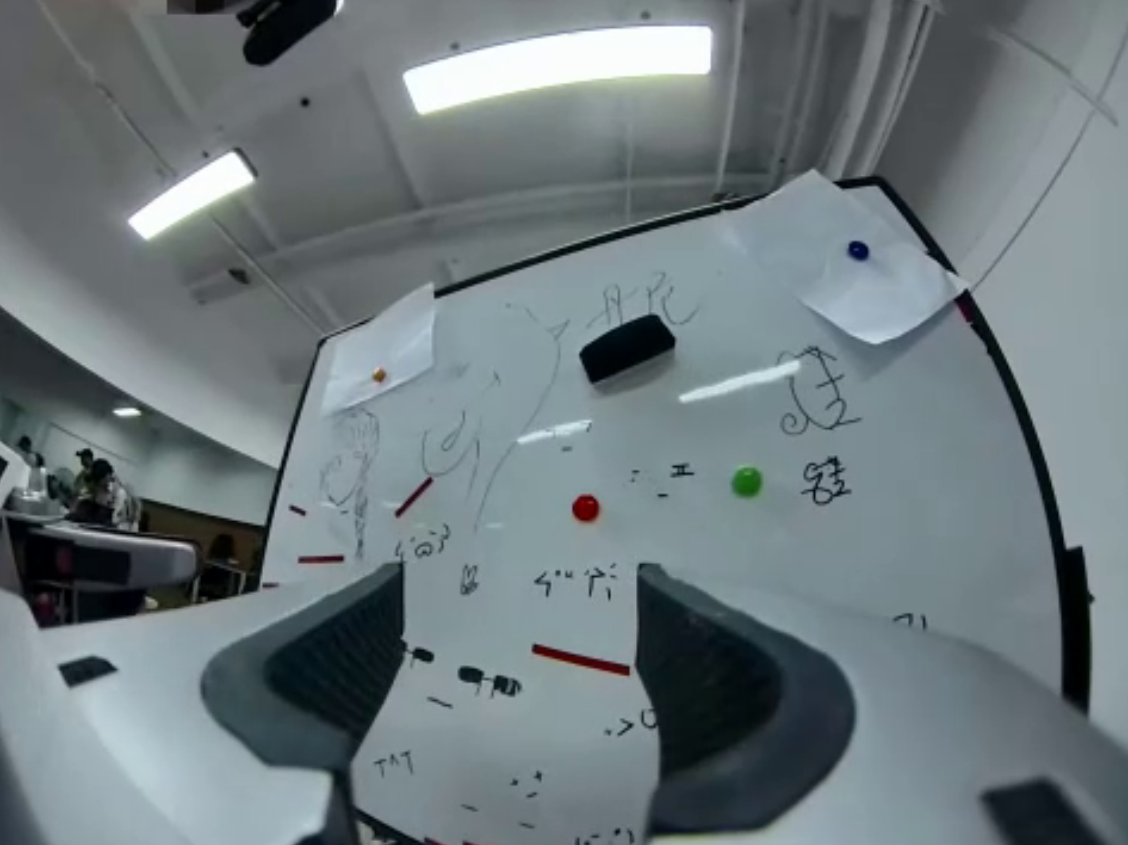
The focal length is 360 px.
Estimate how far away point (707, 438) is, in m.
0.362
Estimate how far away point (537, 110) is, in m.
1.866
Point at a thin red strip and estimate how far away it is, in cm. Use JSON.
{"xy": [590, 662], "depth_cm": 30.6}
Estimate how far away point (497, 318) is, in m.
0.591
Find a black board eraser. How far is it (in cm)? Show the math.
Position in the image: (642, 340)
Edge pixels: (582, 366), (667, 328)
Apparent span = sqrt((667 - 582)^2 + (366 - 328)^2) = 93 px
Real span: about 11.2 cm
Depth = focal length * real span / apparent span = 360 * 11.2 / 93 = 43.4 cm
